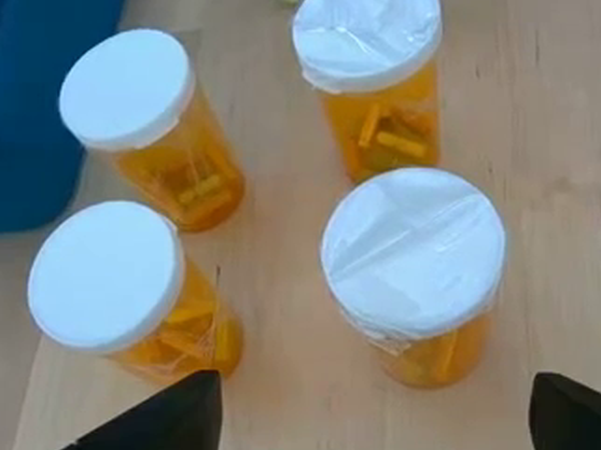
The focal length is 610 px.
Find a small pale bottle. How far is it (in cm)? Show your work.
Pixel: (124, 301)
Endpoints: (116, 360), (171, 223)
Span in pixels = √((171 - 116)² + (360 - 223)²) = 148 px
Actual span ≈ 4.1 cm
Depth = focal length · actual span / span in pixels = 610 · 4.1 / 148 = 16.9 cm
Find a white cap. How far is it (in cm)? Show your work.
Pixel: (370, 15)
Endpoints: (295, 47), (440, 11)
Span in pixels = √((440 - 295)² + (47 - 11)²) = 149 px
Actual span ≈ 4.4 cm
Depth = focal length · actual span / span in pixels = 610 · 4.4 / 149 = 18.0 cm
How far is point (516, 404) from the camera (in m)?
0.195
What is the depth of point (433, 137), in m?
0.224
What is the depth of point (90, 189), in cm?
27.3
